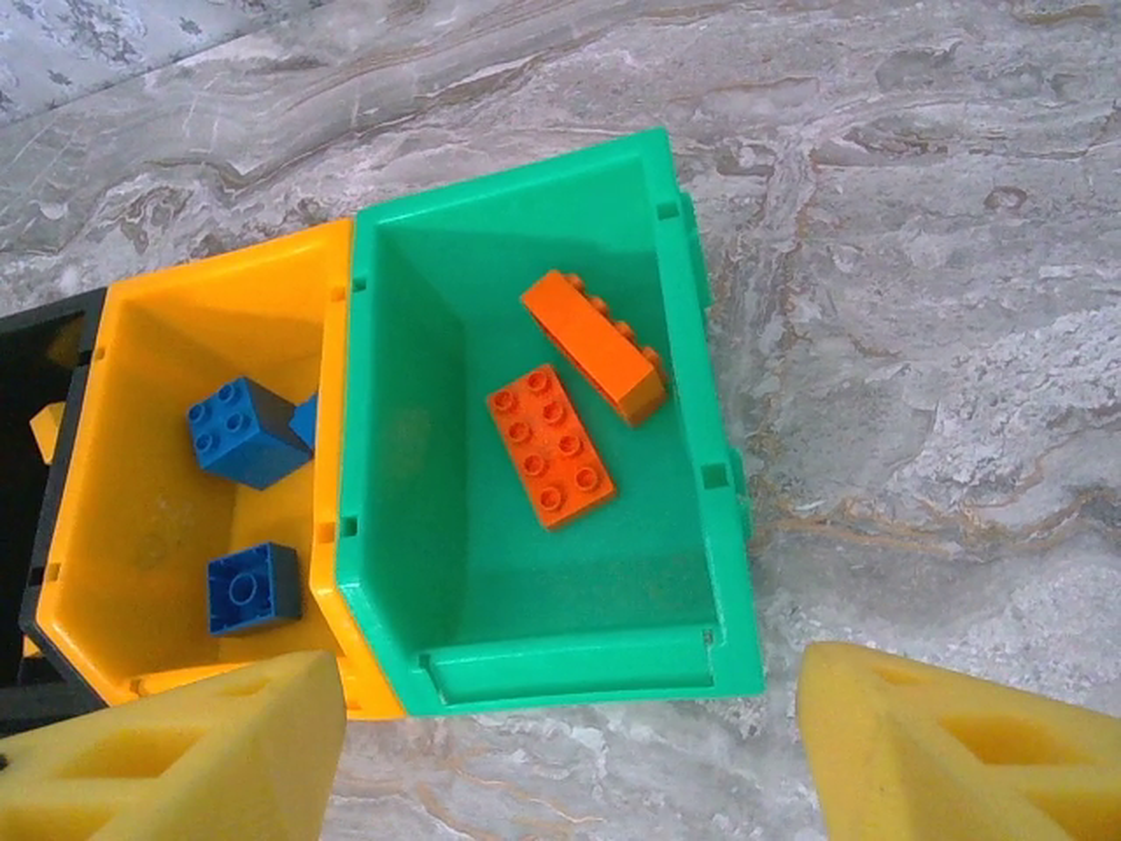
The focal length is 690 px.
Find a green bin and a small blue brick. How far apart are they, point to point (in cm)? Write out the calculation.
Green bin: at (484, 612), depth: about 26.9 cm
Small blue brick: at (251, 582), depth: about 28.8 cm
Gap in the image plane: about 10.1 cm
Depth gap = 28.8 - 26.9 = 1.9 cm
Distance = sqrt(gap in the image plane^2 + depth gap^2) = sqrt(10.1^2 + 1.9^2) = 10.3 cm
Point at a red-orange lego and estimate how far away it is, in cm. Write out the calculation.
Position in the image: (566, 480)
Opposite edges: (515, 463), (584, 429)
Span in the image = sqrt((584 - 515)^2 + (463 - 429)^2) = 77 px
Real span: about 3.1 cm
Depth = focal length * real span / span in the image = 690 * 3.1 / 77 = 27.8 cm
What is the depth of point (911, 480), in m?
0.242
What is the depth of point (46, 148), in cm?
49.1
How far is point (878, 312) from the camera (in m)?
0.266
